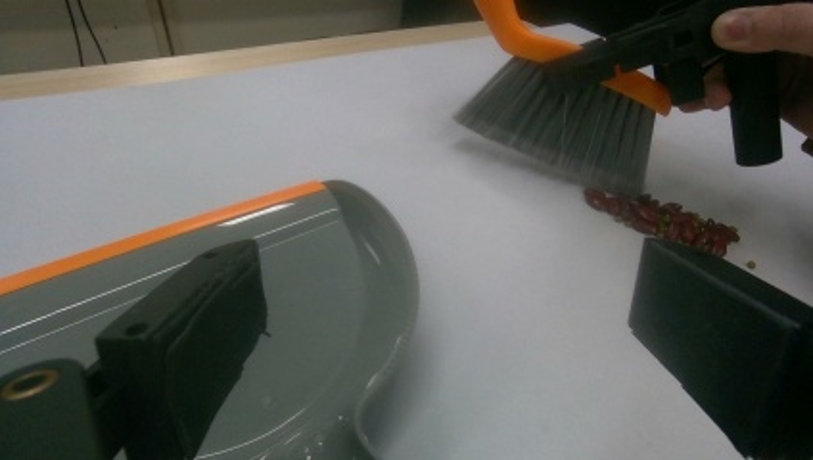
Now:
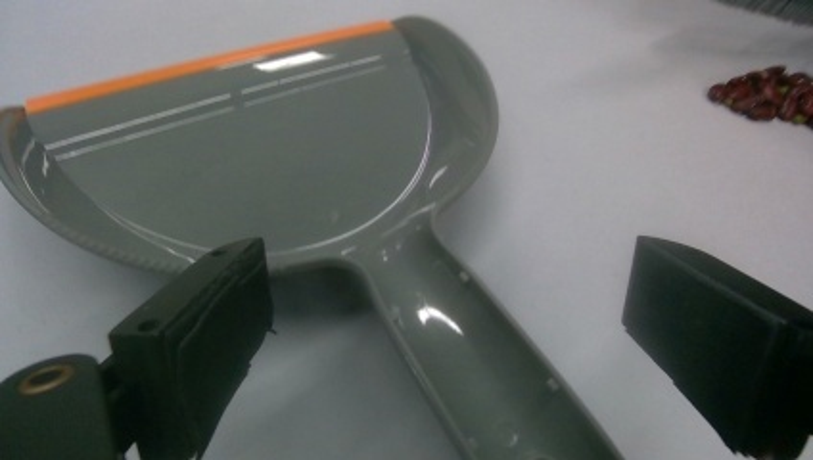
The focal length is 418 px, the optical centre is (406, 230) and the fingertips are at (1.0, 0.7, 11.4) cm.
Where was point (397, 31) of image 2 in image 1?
[328, 190]
